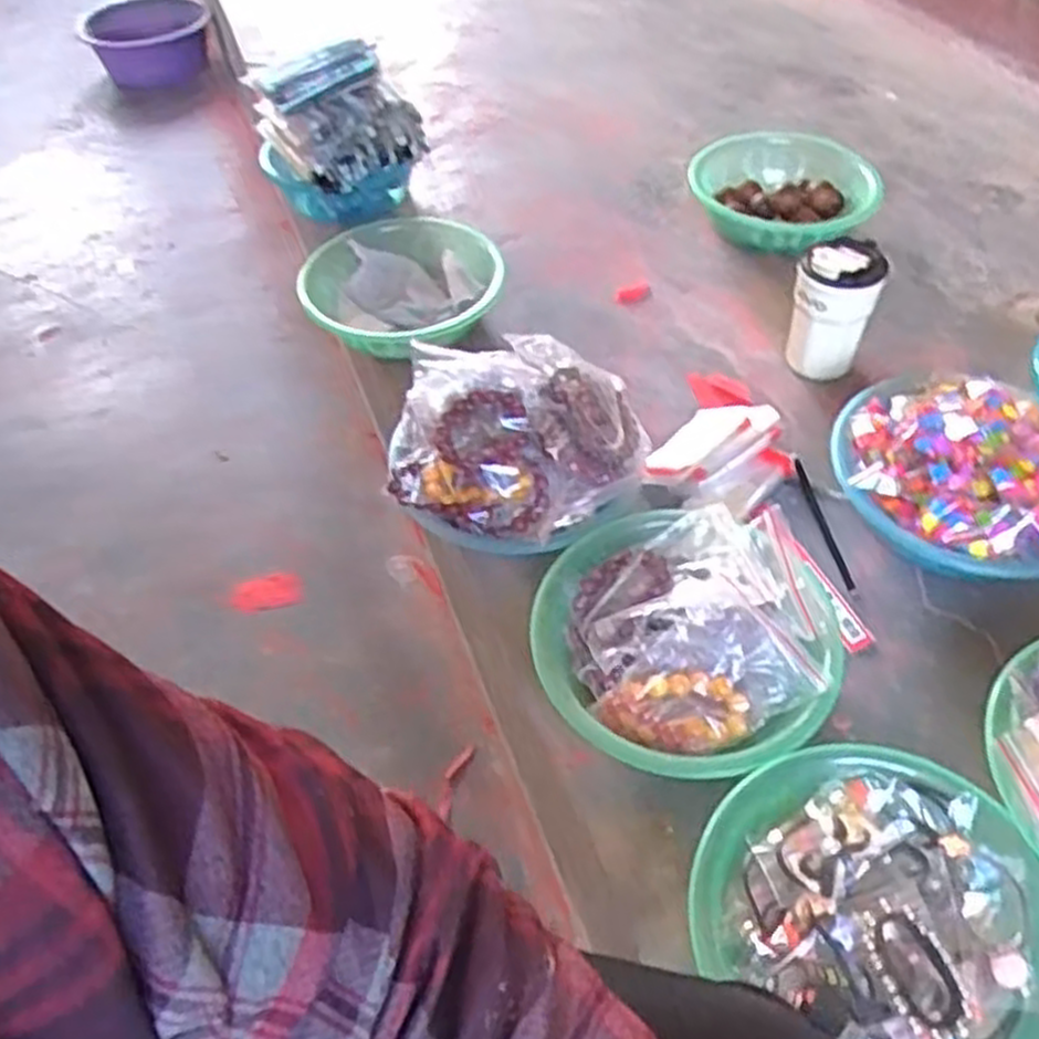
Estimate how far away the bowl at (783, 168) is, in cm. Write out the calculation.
Endpoints: (691, 190), (885, 191)
True size ≈ 25.2 cm
Size in the image = √((885 − 691)² + (191 − 190)²) = 194 px
Focal length ≈ 880 px
Distance from the camera = focal length × true size / size in the image = 880 × 25.2 / 194 = 114.3 cm
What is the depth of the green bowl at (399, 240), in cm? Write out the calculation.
Endpoints: (296, 286), (503, 286)
True size ≈ 25.3 cm
Size in the image = 503 − 296 = 207 px
Distance from the camera = focal length × true size / size in the image = 880 × 25.3 / 207 = 107.6 cm
